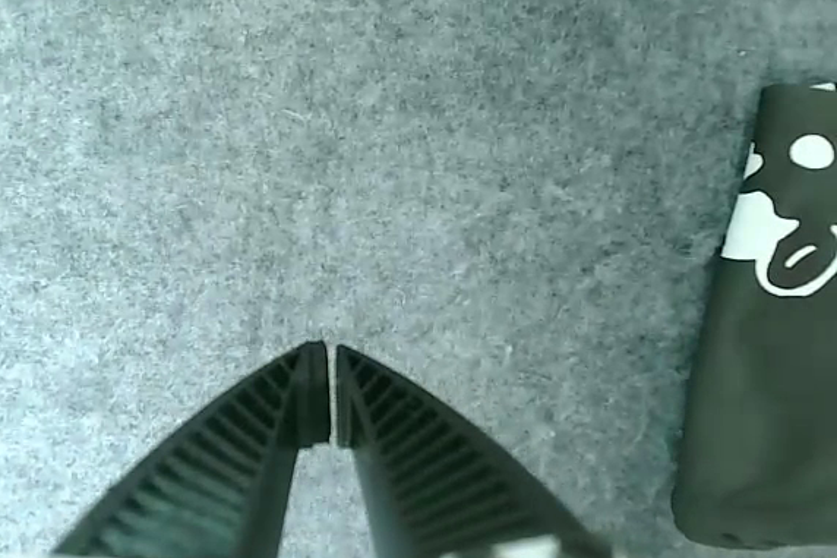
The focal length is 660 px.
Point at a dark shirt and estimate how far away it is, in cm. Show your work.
Location: (764, 340)
Opposite edges: (754, 125), (754, 548)
Apparent size = 548 - 125 = 423 px
Actual size ≈ 15.2 cm
Depth = focal length * actual size / apparent size = 660 * 15.2 / 423 = 23.7 cm
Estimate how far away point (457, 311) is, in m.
0.23
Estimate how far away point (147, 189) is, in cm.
22.4
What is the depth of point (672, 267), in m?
0.23
